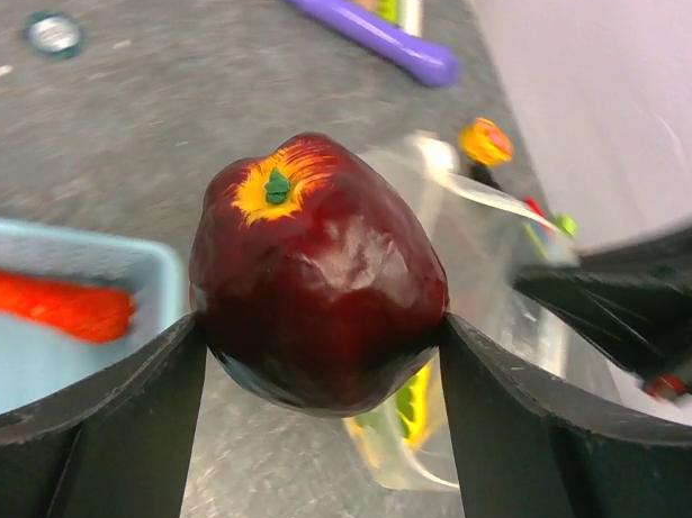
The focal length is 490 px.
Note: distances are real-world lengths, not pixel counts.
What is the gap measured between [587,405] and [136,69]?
1.428 ft

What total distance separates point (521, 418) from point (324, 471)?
1.207ft

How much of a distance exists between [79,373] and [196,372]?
0.247m

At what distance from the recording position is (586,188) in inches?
28.12

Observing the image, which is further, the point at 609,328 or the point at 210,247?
the point at 609,328

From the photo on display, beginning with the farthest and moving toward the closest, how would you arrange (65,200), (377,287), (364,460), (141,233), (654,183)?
(654,183), (364,460), (141,233), (65,200), (377,287)

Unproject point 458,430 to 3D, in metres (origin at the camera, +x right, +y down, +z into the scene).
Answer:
(0.029, 0.044, 0.125)

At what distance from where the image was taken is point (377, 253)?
0.380ft

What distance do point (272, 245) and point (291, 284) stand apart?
10 mm

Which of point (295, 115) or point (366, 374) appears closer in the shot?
point (366, 374)

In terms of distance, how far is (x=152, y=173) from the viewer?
393mm

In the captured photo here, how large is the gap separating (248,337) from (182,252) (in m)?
0.294

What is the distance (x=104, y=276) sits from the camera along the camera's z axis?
1.091 ft

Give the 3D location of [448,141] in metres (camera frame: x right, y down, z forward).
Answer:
(0.130, -0.151, 0.626)

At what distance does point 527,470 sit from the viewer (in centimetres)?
8.3

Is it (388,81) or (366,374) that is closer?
(366,374)

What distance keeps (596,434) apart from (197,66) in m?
0.461

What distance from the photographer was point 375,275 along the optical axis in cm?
11.6

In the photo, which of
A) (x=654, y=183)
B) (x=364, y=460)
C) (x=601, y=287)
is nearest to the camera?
(x=601, y=287)

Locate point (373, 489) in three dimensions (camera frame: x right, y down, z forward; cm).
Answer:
(2.4, 20.9, 43.8)

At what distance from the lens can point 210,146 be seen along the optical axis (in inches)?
16.94

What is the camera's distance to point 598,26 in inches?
26.02

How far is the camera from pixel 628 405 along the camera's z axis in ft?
2.366
